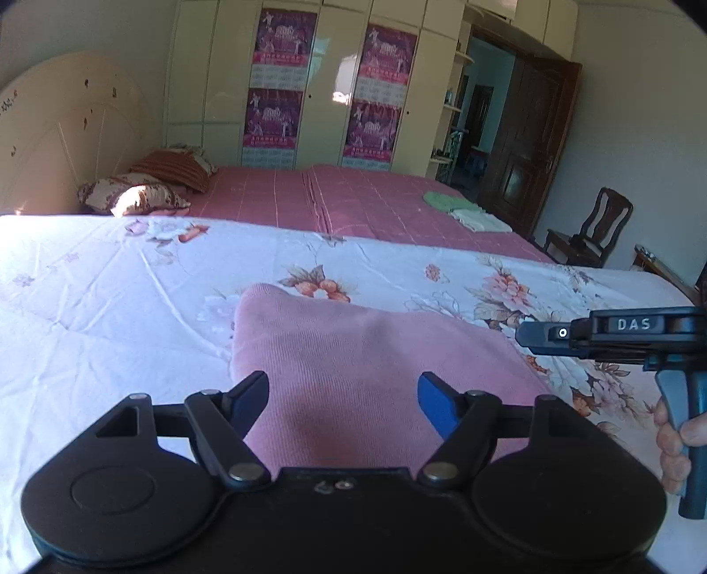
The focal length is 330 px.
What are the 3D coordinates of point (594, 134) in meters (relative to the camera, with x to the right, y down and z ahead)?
(2.260, -1.504, 2.055)

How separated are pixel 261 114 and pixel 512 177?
8.509 feet

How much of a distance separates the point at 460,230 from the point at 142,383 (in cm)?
134.3

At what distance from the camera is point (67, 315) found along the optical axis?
0.235 meters

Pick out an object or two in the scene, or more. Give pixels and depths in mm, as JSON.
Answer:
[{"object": "wooden chair", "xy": [588, 234], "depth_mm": 2280}, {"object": "pink bedspread", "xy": [354, 199], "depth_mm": 1400}, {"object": "folded white cloth", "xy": [480, 220], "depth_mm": 1471}, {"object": "wardrobe", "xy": [318, 84], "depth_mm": 2007}, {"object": "floral bedsheet", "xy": [111, 300], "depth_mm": 270}, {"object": "door", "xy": [526, 146], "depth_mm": 2775}]

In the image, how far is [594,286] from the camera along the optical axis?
1.778ft

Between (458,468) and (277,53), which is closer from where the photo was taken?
(458,468)

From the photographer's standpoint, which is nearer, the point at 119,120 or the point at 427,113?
the point at 119,120

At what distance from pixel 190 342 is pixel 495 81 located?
472.9 centimetres

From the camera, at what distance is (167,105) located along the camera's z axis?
180.3 centimetres

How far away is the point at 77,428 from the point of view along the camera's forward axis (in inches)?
6.48

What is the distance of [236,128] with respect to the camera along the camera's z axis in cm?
206.7

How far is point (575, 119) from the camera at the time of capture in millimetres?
2223

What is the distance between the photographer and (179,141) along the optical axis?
199.3 centimetres

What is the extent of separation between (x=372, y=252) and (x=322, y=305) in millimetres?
197

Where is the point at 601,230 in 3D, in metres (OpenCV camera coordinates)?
(2.182, -0.591, 2.132)

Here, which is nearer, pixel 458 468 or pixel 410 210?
pixel 458 468

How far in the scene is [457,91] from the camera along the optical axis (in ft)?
8.284
